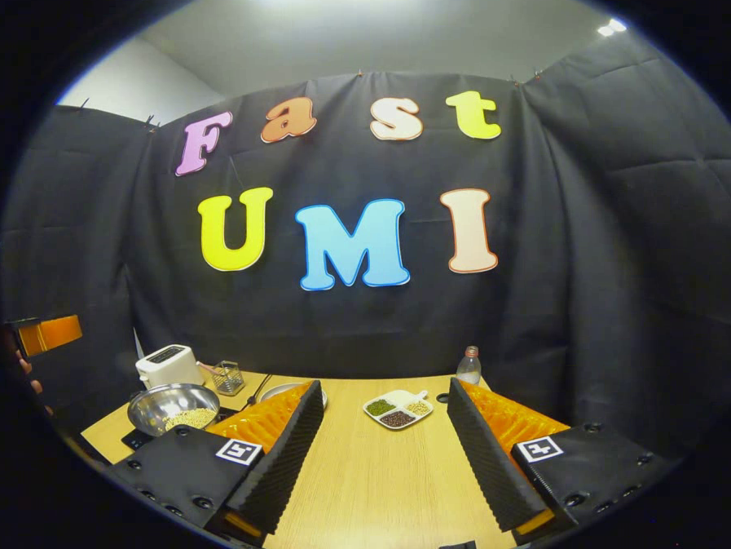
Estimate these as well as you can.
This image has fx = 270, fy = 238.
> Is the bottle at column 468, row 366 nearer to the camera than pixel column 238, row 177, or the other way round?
the bottle at column 468, row 366
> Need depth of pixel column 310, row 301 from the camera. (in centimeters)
86.6 centimeters
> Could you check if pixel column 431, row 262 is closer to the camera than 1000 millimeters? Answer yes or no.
yes
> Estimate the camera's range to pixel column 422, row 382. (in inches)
31.0 inches
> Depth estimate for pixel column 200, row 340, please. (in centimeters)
89.8 centimeters
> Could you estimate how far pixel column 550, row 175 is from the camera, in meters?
0.738 meters
